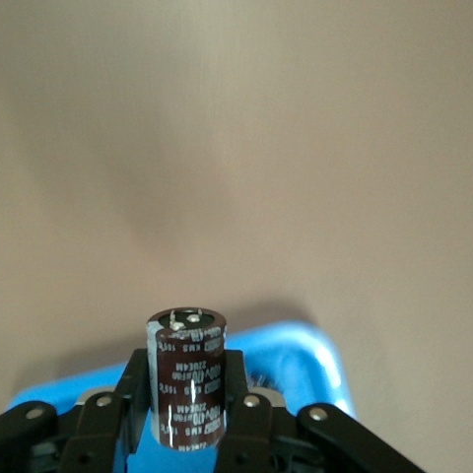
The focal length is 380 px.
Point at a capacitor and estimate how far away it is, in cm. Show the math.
Pixel: (184, 335)
Edge pixels: (186, 307), (186, 450)
Size in pixels = 450 - 307 = 143 px
True size ≈ 5.2 cm
Depth = focal length · true size / size in pixels = 380 · 5.2 / 143 = 13.8 cm
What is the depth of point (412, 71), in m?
0.280
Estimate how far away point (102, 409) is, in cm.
11.3
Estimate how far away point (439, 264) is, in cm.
29.0
